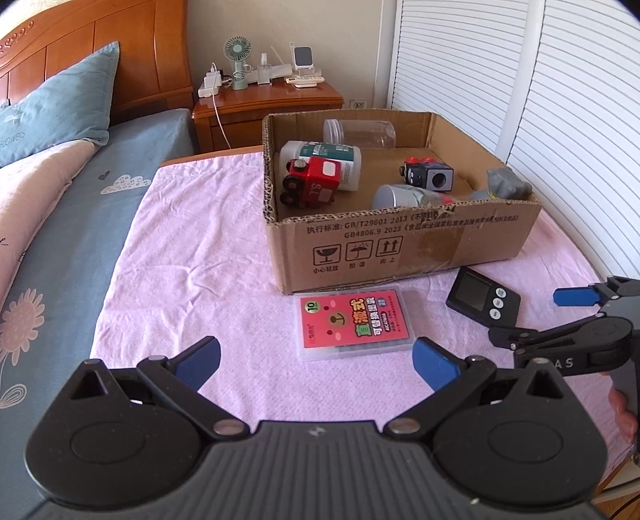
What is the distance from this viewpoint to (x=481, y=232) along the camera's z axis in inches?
8.94

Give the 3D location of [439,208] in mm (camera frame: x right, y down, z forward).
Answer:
(89, -44, 202)

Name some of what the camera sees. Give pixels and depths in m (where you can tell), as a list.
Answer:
- timer (483, 300): 0.231 m
- wooden nightstand (268, 104): 0.794 m
- pink cloth (192, 260): 0.270 m
- red toy train (313, 187): 0.261 m
- open cardboard box (400, 244): 0.220 m
- clear case (353, 323)

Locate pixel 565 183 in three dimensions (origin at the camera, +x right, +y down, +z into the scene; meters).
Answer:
(0.504, -0.174, 0.432)

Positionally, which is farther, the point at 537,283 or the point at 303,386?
the point at 537,283

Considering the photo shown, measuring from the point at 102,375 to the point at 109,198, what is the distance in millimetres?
593

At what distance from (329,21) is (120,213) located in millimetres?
1094

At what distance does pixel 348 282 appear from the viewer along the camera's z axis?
0.243m

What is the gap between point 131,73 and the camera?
725 millimetres

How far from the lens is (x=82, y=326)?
0.993 ft

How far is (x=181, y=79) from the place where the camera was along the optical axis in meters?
0.805

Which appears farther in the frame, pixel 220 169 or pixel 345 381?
pixel 220 169

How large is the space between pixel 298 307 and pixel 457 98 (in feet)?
2.929

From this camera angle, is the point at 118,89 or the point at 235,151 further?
the point at 118,89

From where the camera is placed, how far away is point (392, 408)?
183 mm

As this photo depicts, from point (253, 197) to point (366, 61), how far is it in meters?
1.148

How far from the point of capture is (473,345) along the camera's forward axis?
0.212 m

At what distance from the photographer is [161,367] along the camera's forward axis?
0.276ft
